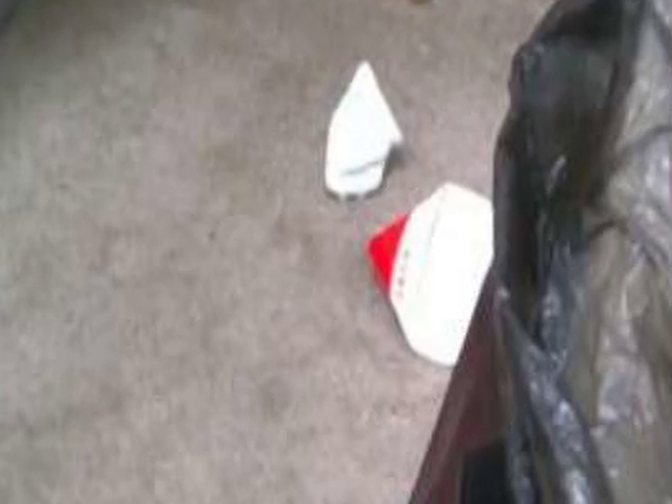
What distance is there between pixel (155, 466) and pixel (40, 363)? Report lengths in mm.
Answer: ~108mm
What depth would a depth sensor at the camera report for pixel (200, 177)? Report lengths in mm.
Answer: ~725mm
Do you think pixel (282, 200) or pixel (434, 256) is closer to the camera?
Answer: pixel (434, 256)
